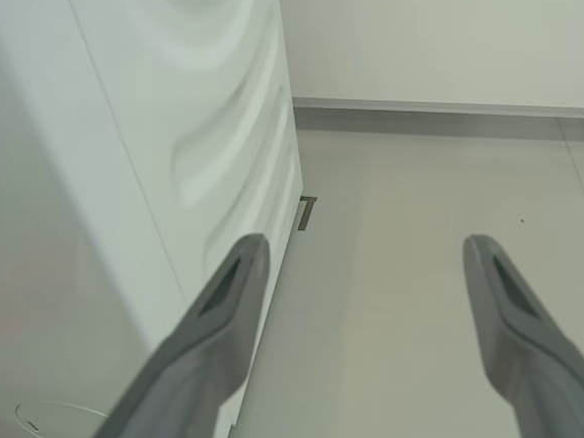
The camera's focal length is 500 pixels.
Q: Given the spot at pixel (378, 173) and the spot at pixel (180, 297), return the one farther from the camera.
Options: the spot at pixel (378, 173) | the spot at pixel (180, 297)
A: the spot at pixel (378, 173)
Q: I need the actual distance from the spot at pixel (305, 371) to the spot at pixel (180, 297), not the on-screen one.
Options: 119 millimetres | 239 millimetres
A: 239 millimetres
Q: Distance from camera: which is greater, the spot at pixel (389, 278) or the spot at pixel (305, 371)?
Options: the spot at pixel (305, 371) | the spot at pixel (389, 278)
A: the spot at pixel (389, 278)
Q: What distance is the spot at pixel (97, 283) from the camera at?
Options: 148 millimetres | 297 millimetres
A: 297 millimetres
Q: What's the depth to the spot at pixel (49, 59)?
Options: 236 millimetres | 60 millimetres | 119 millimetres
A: 236 millimetres
